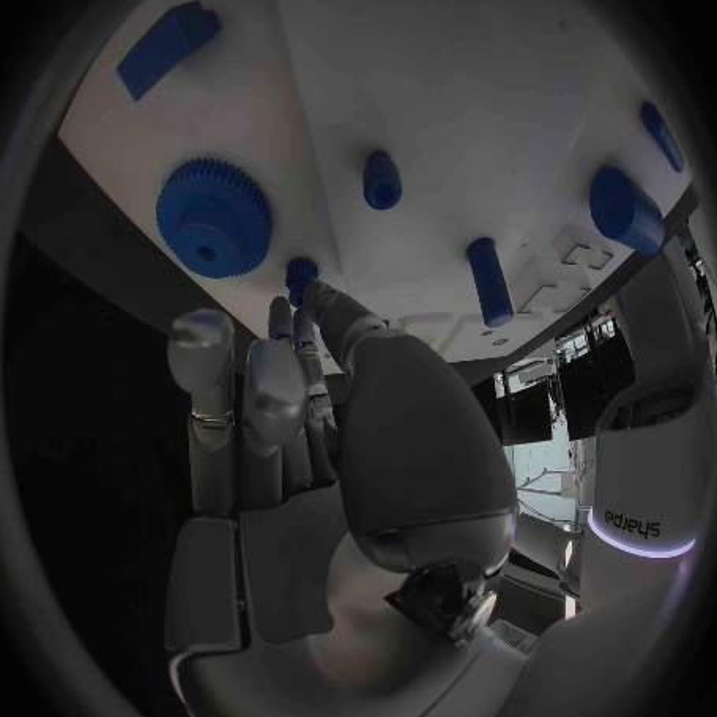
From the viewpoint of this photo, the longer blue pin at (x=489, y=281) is 0.092 meters away.
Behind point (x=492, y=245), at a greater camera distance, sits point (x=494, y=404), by 1.354 meters.
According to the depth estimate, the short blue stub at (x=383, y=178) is 0.058 meters from the camera.
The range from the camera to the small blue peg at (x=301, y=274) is 0.124 meters.
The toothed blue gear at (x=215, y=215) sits 0.069 meters from the camera.
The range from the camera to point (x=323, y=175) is 0.068 meters.
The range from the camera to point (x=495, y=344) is 0.262 meters.
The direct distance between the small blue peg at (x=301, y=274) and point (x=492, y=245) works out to 0.112 meters.
